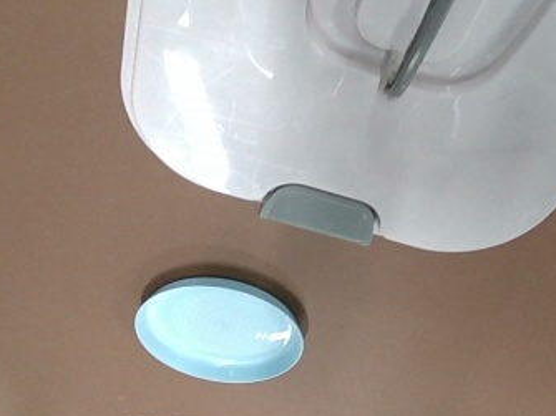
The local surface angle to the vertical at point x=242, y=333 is 88°.
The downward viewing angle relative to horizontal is 46°.
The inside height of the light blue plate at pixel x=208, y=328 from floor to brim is 0.4in.
